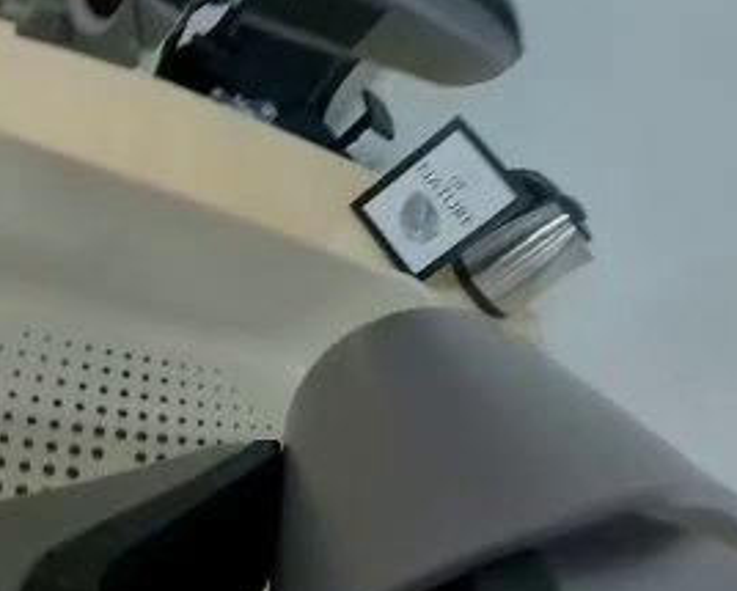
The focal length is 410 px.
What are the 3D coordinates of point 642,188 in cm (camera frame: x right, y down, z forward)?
(56.2, -20.1, 77.5)

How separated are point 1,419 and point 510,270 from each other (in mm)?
659

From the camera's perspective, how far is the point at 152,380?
0.835ft

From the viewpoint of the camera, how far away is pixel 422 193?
544mm

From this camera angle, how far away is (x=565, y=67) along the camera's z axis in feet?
2.93

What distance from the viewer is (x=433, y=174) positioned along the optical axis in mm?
539

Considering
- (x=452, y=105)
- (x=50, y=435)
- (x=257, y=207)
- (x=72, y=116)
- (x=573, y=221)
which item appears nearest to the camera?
(x=50, y=435)

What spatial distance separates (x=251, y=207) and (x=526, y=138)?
2.581 ft

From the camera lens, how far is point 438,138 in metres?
0.53

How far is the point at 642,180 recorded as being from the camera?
30.50 inches

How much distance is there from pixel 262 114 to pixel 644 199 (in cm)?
93.2

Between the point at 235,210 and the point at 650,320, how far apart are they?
772mm

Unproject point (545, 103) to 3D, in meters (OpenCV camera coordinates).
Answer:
(0.442, -0.450, 0.927)

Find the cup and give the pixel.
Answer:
(477, 432)

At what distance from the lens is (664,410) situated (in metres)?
0.71

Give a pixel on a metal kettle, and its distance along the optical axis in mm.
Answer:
[526, 265], 660 mm

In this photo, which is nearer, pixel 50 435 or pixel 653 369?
pixel 50 435

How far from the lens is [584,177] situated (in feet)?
2.83

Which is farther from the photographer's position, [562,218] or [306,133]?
[306,133]
